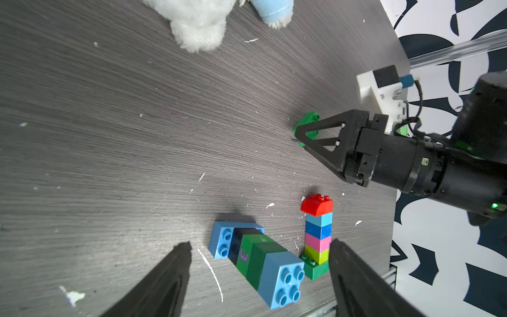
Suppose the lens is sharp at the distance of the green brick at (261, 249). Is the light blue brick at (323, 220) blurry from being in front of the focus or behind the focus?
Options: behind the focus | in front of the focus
behind the focus
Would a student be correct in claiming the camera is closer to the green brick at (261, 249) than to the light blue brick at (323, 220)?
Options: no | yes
yes
